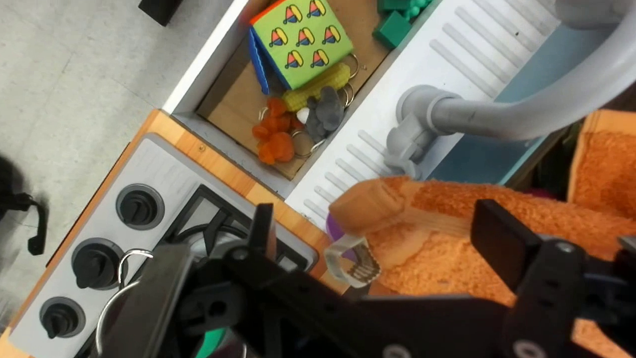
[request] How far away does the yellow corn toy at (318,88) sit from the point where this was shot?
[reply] 406 millimeters
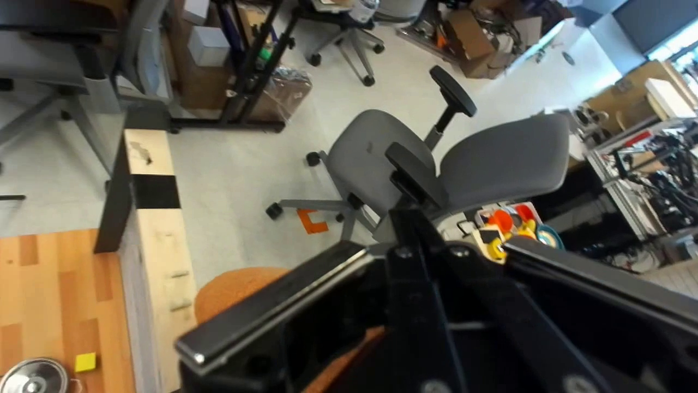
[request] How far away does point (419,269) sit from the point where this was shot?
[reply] 119 millimeters
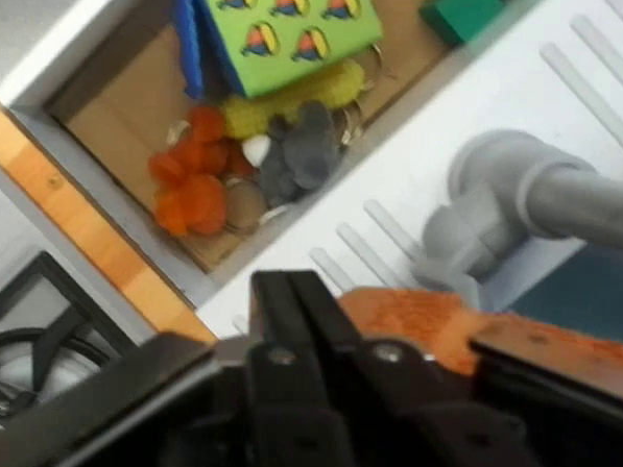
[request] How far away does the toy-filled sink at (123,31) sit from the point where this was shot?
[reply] 440 millimeters
